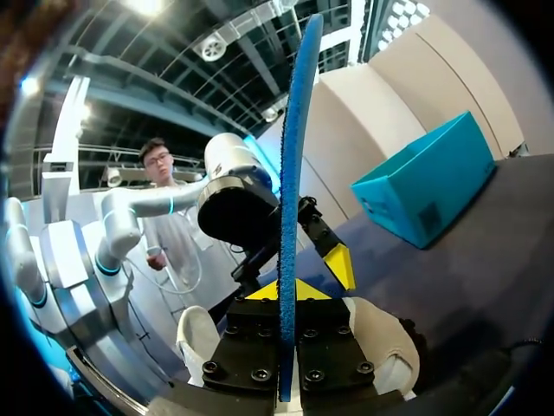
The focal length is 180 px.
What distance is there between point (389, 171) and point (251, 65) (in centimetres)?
571.6

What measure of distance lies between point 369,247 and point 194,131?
641.0 cm

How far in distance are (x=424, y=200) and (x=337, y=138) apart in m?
1.527

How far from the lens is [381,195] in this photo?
32.0 cm

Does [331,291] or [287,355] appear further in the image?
[331,291]

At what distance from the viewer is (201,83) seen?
379.2 centimetres

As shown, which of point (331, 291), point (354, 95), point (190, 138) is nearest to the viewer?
point (331, 291)

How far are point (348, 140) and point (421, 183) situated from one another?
1.474m

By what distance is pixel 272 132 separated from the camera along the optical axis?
189.5 cm

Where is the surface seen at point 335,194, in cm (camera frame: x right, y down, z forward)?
(48.2, -19.6, 185.7)

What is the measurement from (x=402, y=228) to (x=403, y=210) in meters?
0.070

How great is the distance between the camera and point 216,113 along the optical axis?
204.48 inches

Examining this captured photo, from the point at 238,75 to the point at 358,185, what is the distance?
19.190ft

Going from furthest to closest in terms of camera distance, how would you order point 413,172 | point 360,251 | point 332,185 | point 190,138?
point 190,138
point 332,185
point 360,251
point 413,172

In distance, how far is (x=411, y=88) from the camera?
1.275 metres

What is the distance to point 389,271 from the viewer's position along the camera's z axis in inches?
10.70

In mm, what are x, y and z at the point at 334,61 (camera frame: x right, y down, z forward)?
(1608, -5359, 4666)

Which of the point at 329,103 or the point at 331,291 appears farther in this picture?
the point at 329,103

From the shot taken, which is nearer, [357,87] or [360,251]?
[360,251]

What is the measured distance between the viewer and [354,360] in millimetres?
48

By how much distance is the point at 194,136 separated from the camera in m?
5.357

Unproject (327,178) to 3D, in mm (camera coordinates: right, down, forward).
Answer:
(397, -355, 1836)

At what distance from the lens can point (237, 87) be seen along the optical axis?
4.709 meters
